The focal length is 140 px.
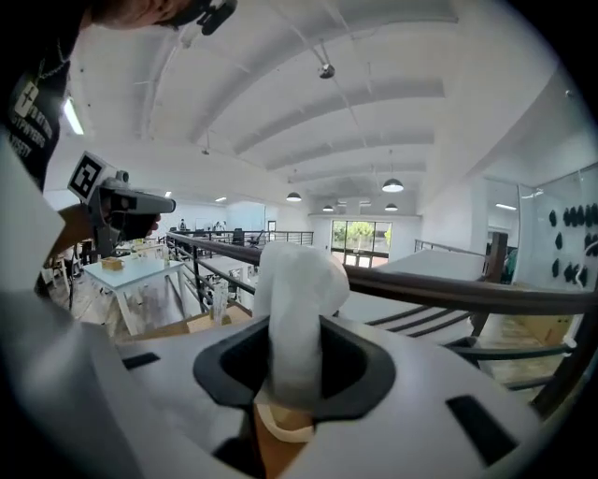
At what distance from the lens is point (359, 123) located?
2480 millimetres

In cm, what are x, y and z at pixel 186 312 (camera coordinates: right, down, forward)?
(-125.3, 78.6, 121.9)

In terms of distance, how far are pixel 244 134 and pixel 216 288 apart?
161.29 inches

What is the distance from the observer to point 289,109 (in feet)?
7.594

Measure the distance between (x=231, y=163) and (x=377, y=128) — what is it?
14.041ft

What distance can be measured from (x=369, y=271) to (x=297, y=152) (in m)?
4.614

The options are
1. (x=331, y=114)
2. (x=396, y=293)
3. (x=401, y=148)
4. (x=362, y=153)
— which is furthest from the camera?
(x=362, y=153)

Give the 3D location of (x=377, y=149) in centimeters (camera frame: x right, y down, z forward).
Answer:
(211.1, -250.3, 317.1)

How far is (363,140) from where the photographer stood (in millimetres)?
3096

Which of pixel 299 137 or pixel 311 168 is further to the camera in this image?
pixel 311 168

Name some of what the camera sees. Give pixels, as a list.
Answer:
- tissue [297, 308]

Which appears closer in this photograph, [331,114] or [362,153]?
[331,114]

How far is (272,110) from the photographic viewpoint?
7.594 ft

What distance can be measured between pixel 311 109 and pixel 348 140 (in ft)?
4.732

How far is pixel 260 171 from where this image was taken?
4.738m

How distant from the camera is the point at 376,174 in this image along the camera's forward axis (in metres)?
4.168

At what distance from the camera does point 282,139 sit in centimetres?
332.8

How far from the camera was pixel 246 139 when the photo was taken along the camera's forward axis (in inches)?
129.47
